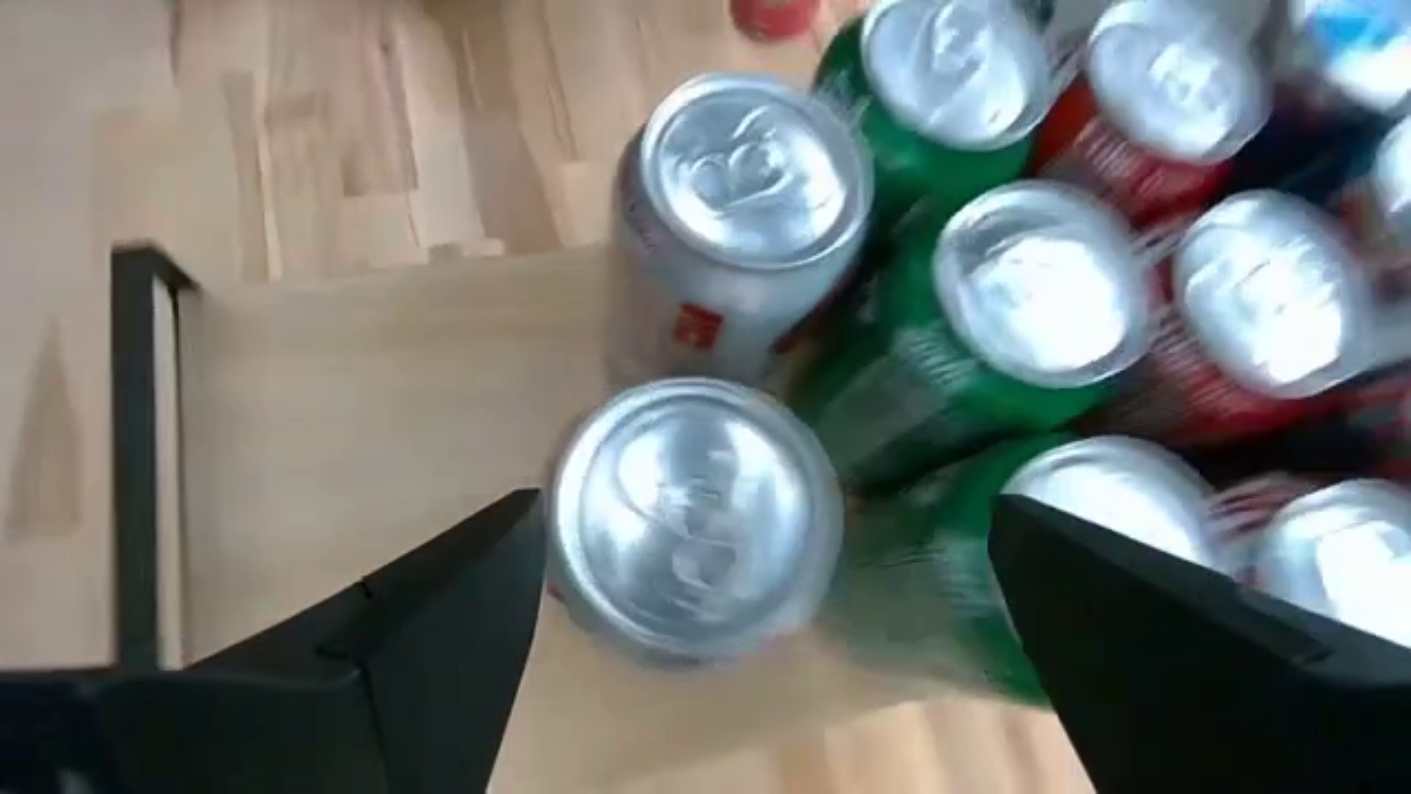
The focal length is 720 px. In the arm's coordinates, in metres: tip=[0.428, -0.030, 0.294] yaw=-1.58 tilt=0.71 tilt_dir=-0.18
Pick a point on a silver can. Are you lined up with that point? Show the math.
Silver can: at (695, 519)
Spot straight below the gripper: (745, 549)
Offset right in the picture: about -0.010 m
Offset up in the picture: about 0.006 m
Picture right, in the arm's axes = (cos(yaw), sin(yaw)) = (cos(-1.58), sin(-1.58)) = (-0.009, -1.000)
Picture up, in the arm's axes = (-sin(yaw), cos(yaw)) = (1.000, -0.009)
Move = offset right * picture right + offset up * picture up = -0.010 * (-0.009, -1.000) + 0.006 * (1.000, -0.009) = (0.006, 0.010) m
Target = tip + move = (0.428, -0.030) + (0.006, 0.010) = (0.434, -0.020) m
Distance to move = sqrt(0.006^2 + 0.010^2) = 0.012 m
Lined up (within 0.02 m)? 0.012 < 0.02, so yes
